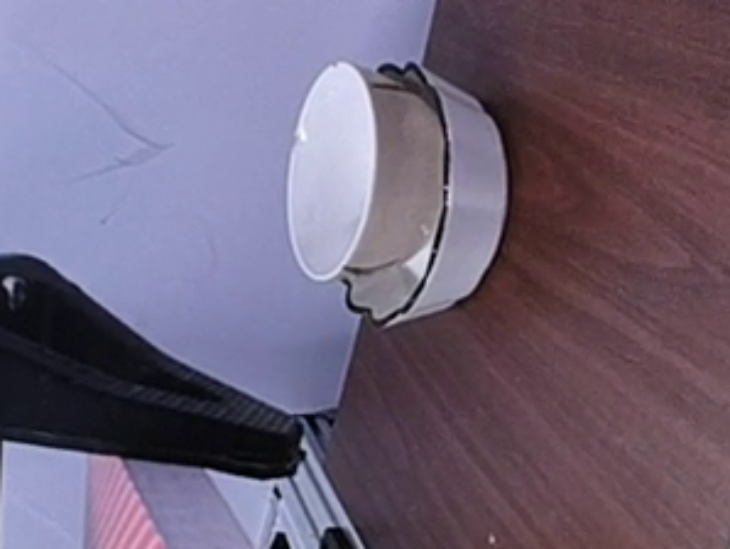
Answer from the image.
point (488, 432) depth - 42 cm.
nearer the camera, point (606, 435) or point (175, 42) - Point (606, 435).
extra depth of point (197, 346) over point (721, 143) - 31 cm.
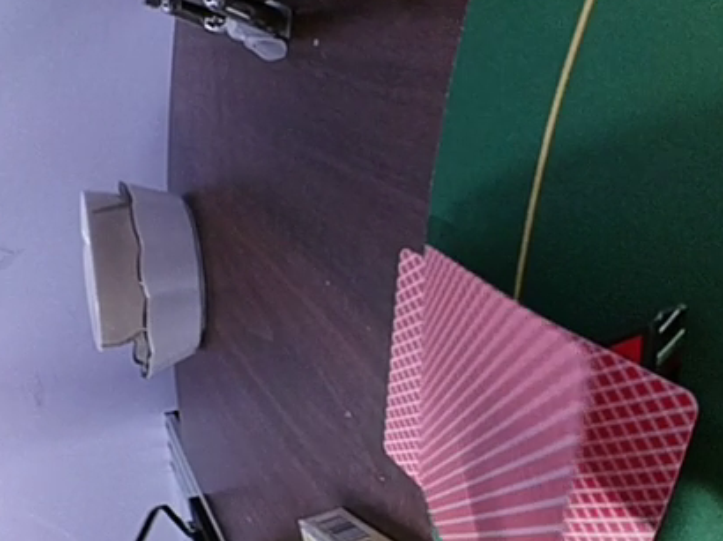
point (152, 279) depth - 36 cm.
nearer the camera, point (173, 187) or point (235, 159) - Point (235, 159).
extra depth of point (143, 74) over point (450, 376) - 36 cm.
